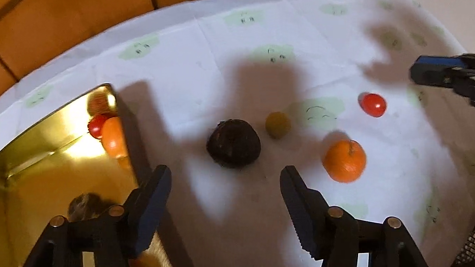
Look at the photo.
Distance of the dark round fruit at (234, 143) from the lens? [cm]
Estimated at 18.0 cm.
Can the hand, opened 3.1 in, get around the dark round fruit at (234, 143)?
yes
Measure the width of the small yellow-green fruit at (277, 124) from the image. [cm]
It's about 2.6 cm across.
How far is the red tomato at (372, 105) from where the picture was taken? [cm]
Looks like 20.0 cm.
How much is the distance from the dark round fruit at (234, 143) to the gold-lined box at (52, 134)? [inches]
About 8.2 in, straight-line.
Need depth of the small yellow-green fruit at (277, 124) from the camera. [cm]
Roughly 19.6 cm.
